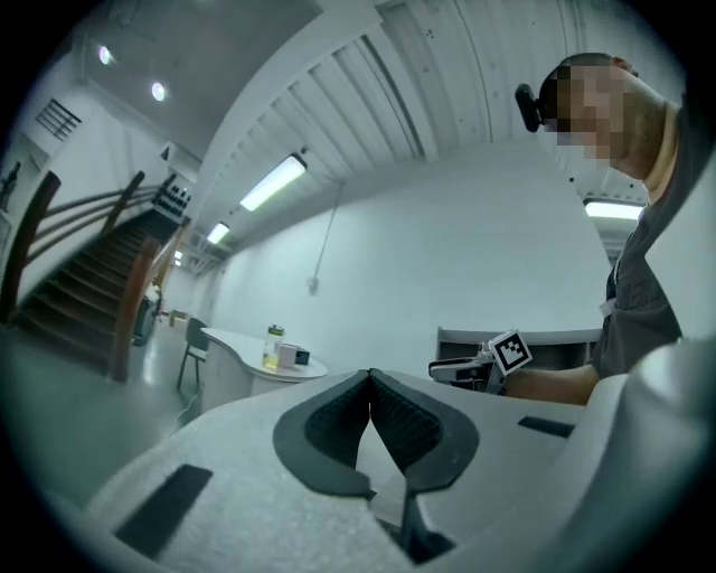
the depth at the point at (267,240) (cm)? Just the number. 229.0
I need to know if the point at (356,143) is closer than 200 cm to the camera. Yes
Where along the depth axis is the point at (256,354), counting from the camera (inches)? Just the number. 29.8
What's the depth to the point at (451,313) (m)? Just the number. 0.769
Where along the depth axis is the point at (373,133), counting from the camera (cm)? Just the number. 120.0
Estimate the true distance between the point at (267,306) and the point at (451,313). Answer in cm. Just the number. 168.2
